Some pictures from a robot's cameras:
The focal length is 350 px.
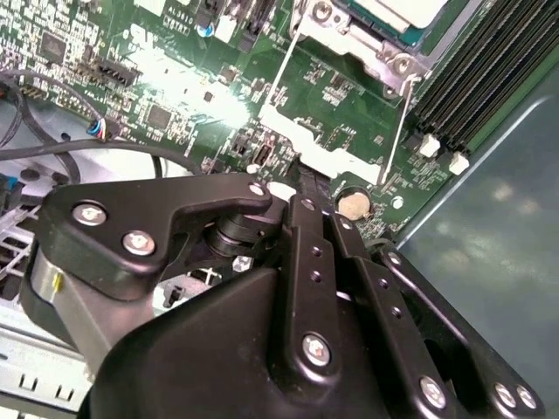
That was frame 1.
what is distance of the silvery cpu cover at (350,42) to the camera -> I'd say 15.9 centimetres.
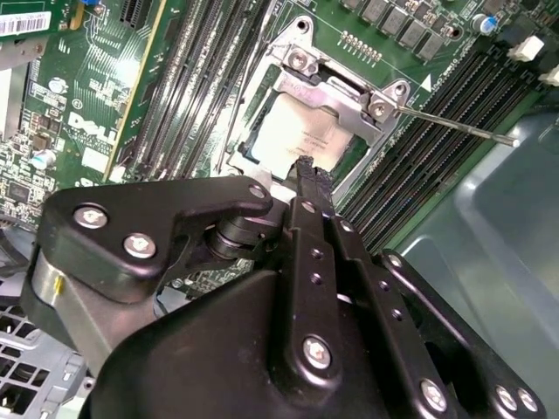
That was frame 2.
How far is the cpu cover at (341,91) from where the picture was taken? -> I'd say 16.0 centimetres.
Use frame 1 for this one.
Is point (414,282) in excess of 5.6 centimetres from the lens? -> yes
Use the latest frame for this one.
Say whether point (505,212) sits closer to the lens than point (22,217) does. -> yes
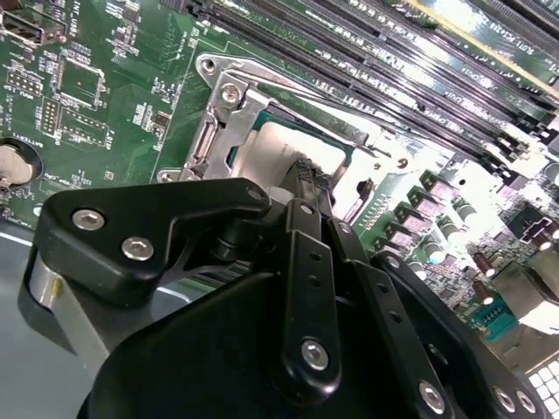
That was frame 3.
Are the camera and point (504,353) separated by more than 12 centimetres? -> yes
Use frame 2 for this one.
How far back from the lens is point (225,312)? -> Looks like 7.1 centimetres.
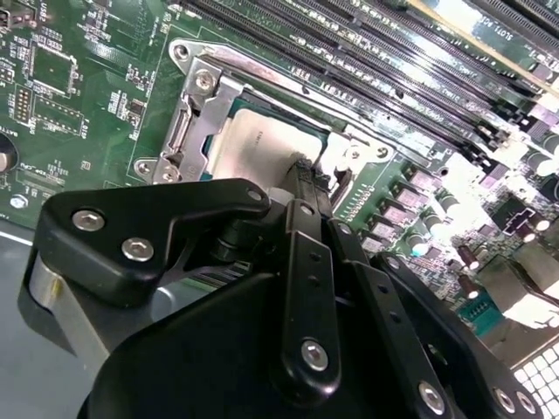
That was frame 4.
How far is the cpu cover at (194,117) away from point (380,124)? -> Estimated: 7.8 centimetres.
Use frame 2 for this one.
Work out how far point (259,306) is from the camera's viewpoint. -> The camera is 7.7 centimetres from point (259,306).
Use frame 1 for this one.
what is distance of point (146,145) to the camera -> About 19.1 centimetres from the camera.
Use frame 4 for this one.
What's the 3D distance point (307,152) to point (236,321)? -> They're about 9.2 centimetres apart.
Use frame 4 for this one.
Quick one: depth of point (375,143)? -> It's 15.1 centimetres away.
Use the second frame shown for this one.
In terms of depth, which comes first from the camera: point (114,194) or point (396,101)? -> Point (114,194) is in front.
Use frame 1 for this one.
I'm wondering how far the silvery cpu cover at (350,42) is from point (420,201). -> I'd say 10.6 centimetres.
